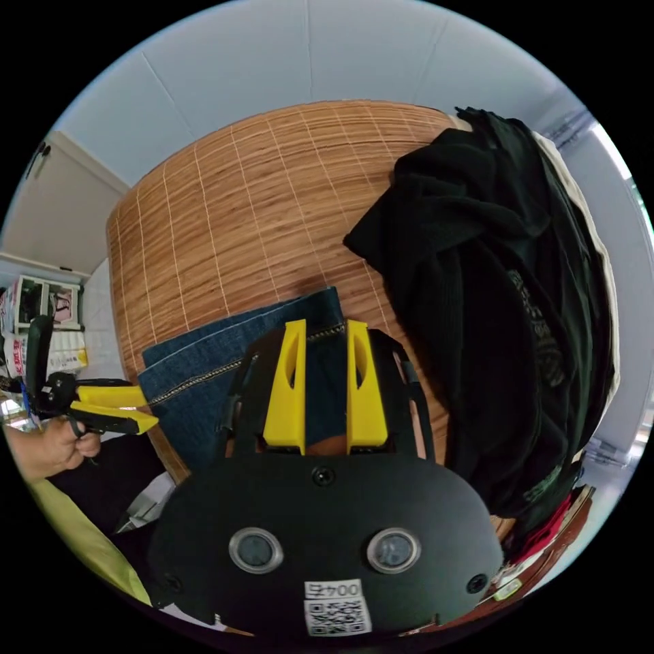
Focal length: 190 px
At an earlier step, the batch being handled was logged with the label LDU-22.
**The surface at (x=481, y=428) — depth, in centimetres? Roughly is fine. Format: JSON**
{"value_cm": 15}

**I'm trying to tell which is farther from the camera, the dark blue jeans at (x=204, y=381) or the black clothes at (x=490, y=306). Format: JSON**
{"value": "dark blue jeans"}

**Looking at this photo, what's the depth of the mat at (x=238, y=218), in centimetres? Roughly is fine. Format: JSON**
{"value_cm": 18}

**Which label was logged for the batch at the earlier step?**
The batch was logged with the label LDU-22.

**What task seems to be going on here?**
Garments appear to be getting folded or sorted using hand-held grippers.

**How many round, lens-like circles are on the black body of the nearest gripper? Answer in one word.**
Two

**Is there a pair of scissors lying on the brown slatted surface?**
No, there isn't.

